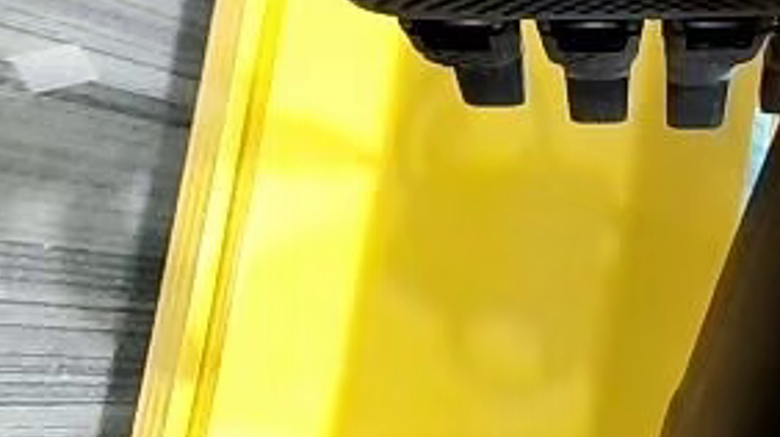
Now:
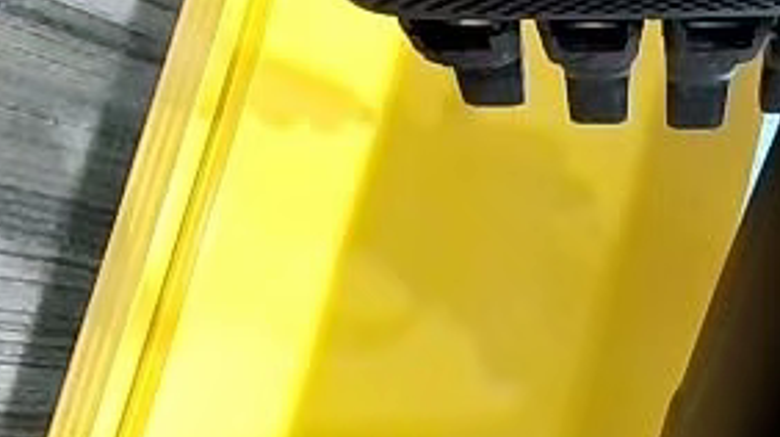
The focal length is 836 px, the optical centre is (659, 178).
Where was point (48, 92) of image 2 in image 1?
[103, 164]
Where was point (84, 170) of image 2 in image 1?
[142, 228]
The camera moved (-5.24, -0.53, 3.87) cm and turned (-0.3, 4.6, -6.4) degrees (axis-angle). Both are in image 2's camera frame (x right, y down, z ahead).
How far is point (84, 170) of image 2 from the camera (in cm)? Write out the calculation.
Match in image 1: (142, 228)
Lens distortion: small
Corrected for the turn = (142, 228) rotated by (0.3, -4.6, 6.4) degrees = (42, 161)
Shift in x = 42 - 84 = -42 px
Pixels from centre = 42 - 659 = -617 px
Depth = (focal length × move right - pixels from centre × move ahead) / shift = (836 × (-5.24) - (-617) × 3.87) / (-42) = (-4380.64 - (-2387.79)) / (-42) = -1992.85 / (-42) = 47.4 cm
